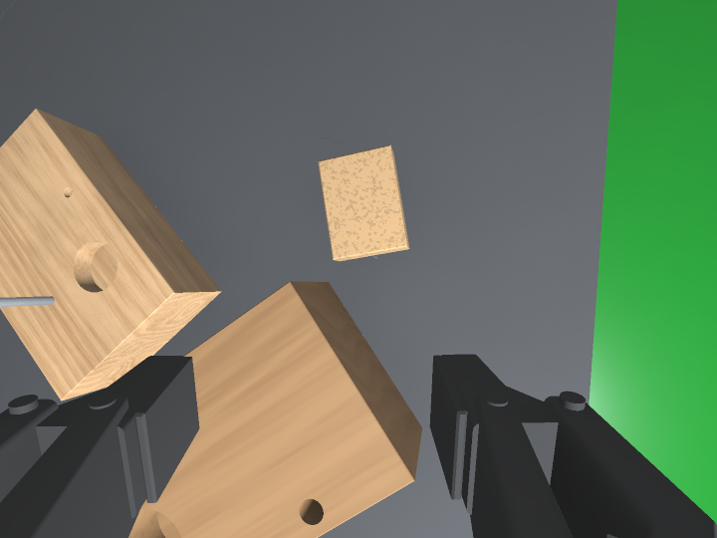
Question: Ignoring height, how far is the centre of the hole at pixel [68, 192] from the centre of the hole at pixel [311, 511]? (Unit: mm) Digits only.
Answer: 229

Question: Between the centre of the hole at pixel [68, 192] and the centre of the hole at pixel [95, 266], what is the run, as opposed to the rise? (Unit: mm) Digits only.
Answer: 50

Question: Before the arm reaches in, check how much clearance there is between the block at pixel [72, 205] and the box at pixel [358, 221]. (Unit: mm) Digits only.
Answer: 86

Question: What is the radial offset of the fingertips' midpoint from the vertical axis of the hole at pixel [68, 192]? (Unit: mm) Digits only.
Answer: 207

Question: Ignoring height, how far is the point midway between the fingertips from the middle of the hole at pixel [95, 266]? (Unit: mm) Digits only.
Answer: 174

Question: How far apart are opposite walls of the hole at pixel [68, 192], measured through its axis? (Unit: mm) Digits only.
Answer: 6

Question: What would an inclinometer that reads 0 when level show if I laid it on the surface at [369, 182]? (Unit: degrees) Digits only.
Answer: 0

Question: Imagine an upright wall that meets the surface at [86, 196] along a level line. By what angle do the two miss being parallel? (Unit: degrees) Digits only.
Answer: 90

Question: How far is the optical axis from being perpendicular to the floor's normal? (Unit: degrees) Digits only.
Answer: 78

